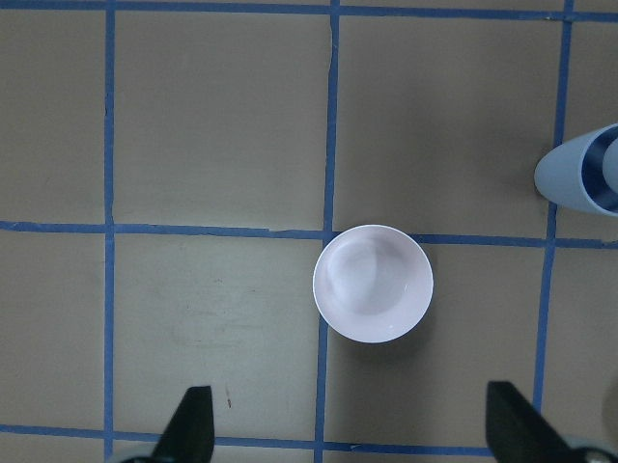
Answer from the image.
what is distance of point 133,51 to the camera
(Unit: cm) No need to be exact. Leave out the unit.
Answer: 48
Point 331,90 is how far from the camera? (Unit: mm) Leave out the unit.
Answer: 481
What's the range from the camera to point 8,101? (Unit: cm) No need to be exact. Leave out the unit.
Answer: 49
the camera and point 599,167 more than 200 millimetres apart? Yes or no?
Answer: Yes
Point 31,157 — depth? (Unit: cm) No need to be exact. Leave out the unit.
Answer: 49
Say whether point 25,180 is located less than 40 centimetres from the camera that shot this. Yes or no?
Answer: No
